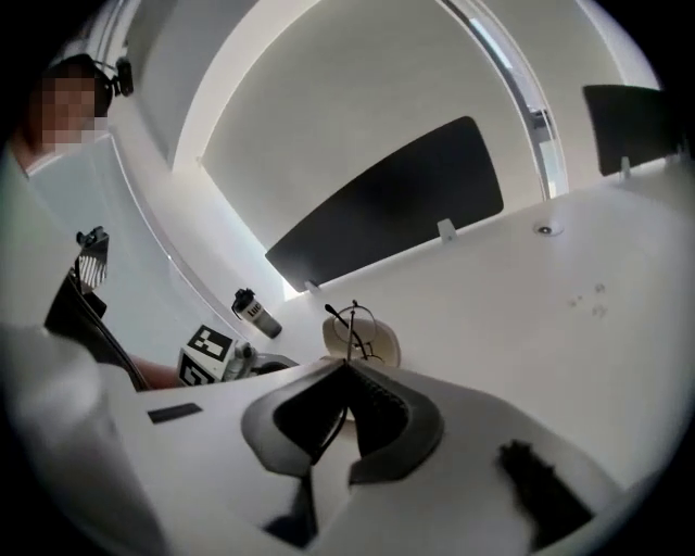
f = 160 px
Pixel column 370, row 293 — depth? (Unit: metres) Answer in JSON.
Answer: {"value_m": 0.430}
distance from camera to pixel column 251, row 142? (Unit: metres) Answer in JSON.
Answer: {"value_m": 0.541}
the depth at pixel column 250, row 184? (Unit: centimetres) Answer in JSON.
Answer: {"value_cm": 66.8}
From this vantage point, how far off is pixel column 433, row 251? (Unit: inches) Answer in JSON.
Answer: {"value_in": 15.8}
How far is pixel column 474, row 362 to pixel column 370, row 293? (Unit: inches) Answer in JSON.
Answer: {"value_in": 11.5}
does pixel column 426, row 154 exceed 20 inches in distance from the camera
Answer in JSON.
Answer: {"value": false}
